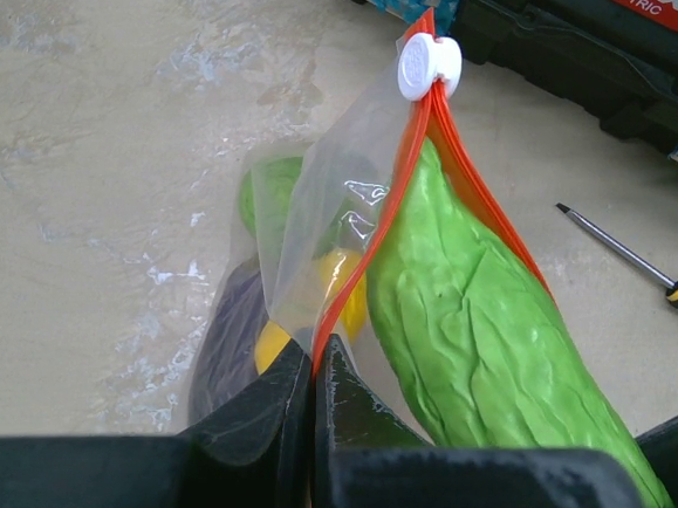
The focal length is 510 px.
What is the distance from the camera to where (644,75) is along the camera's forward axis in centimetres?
26.3

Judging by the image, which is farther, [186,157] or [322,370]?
[186,157]

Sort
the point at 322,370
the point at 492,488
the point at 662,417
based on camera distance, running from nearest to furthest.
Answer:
the point at 492,488
the point at 322,370
the point at 662,417

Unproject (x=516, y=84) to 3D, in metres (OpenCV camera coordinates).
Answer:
(0.133, -0.126, 0.375)

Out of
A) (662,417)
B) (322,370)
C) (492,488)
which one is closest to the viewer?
(492,488)

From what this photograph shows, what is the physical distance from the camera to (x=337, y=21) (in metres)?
0.382

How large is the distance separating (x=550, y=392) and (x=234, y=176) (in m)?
0.295

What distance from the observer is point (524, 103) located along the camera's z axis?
37.3cm

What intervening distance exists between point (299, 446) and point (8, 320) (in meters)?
0.366

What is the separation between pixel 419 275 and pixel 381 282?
11 mm

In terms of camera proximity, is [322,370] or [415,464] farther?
[322,370]

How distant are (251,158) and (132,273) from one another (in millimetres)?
118

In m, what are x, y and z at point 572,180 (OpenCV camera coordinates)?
(0.171, -0.054, 0.366)

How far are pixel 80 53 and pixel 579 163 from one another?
15.04 inches

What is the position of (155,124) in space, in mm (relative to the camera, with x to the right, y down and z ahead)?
(-136, -96, 374)

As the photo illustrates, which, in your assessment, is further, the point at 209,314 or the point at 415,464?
the point at 209,314

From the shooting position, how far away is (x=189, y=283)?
36.1cm

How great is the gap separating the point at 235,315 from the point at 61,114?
20.1 cm

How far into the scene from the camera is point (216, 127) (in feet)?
1.226

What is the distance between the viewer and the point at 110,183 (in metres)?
0.369

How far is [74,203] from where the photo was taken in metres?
0.368

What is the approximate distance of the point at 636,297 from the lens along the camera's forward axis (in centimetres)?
35.7

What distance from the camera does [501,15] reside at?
27.0cm
